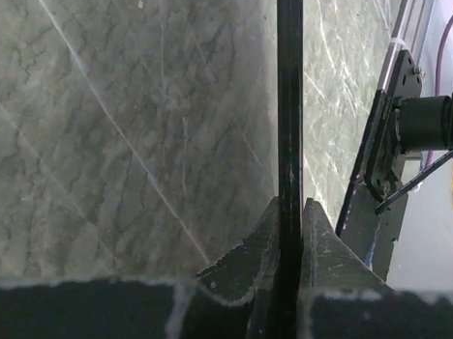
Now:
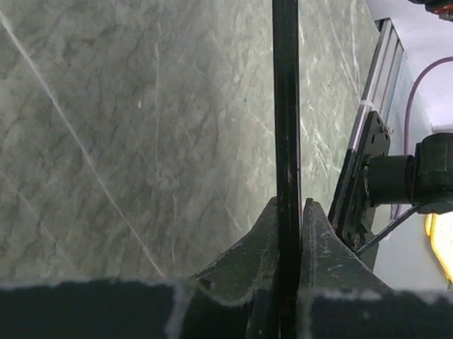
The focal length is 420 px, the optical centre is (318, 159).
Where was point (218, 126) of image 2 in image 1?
[234, 43]
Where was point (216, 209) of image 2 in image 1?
[233, 138]
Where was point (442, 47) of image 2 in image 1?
out of view
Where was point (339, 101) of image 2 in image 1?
[368, 35]
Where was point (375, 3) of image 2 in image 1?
out of view
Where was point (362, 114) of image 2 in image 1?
[392, 52]
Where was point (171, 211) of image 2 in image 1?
[181, 136]
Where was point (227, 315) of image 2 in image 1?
on the gripper
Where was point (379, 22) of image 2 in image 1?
out of view
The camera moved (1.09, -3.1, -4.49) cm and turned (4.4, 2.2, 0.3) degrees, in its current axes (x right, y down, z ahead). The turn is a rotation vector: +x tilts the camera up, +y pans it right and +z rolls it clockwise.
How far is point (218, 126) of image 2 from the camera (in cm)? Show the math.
Match in image 1: (234, 43)
Lens distortion: small
With the camera's turn undone = (234, 43) rotated by (-4.4, -2.2, -0.3) degrees = (218, 77)
Parallax in y = 77 - 126 = -49 px
Pixels from centre = 77 - 159 = -82 px
Depth = (focal length · move down - pixels from centre · move ahead) / parallax = (420 · (-3.1) - (-82) · (-4.49)) / (-49) = (-1302 - 368.18) / (-49) = -1670.18 / (-49) = 34.1 cm
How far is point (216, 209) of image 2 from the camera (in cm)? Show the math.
Match in image 1: (233, 138)
Lens distortion: small
With the camera's turn undone = (233, 138) rotated by (-4.4, -2.2, -0.3) degrees = (216, 171)
Parallax in y = 171 - 209 = -38 px
Pixels from centre = 171 - 159 = 12 px
Depth = (focal length · move down - pixels from centre · move ahead) / parallax = (420 · (-3.1) - 12 · (-4.49)) / (-38) = (-1302 - (-53.88)) / (-38) = -1248.12 / (-38) = 32.8 cm
